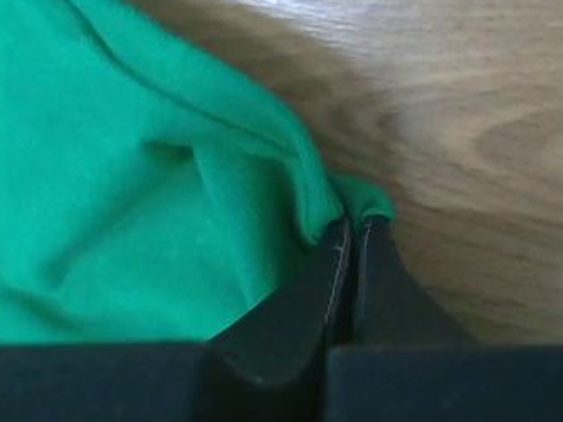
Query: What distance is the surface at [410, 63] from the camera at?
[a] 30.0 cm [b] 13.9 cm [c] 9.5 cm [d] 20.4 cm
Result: [b]
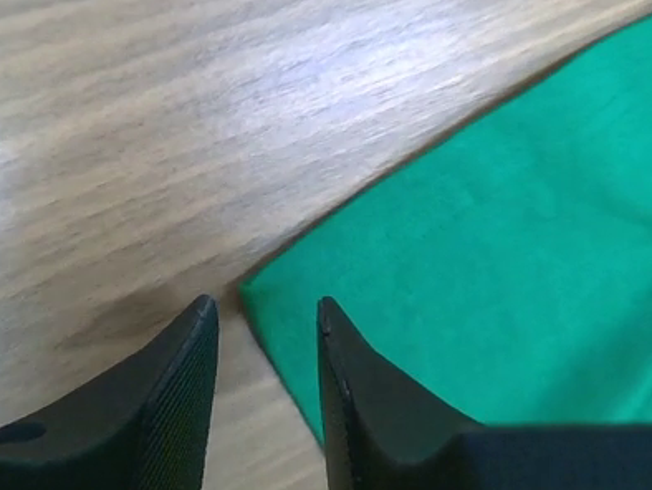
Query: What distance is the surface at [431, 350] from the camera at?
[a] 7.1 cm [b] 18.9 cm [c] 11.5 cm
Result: [b]
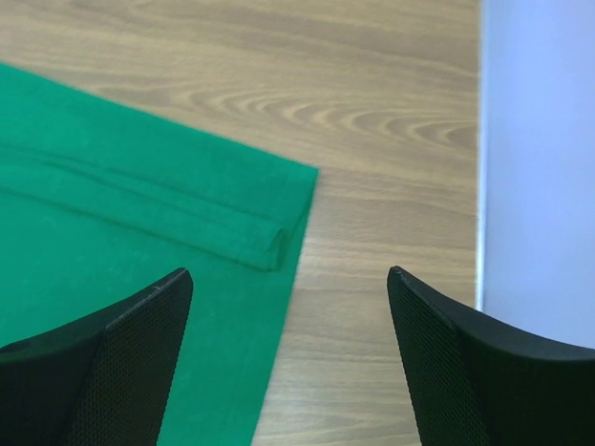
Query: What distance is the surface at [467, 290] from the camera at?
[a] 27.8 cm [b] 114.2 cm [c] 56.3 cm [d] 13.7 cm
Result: [a]
